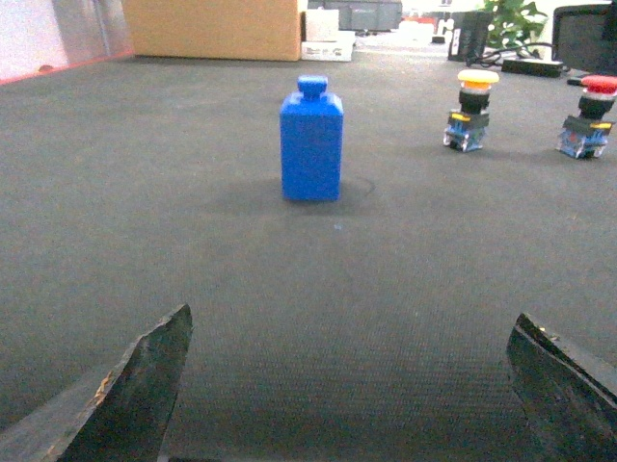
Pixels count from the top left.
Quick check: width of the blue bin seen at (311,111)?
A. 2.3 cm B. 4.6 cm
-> B
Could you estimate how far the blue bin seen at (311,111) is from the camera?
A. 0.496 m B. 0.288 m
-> B
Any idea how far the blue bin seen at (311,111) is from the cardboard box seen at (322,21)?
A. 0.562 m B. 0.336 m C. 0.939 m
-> C
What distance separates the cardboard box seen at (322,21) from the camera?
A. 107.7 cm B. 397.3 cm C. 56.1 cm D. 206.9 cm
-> A
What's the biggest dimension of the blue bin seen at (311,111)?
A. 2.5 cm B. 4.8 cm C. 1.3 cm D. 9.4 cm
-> D
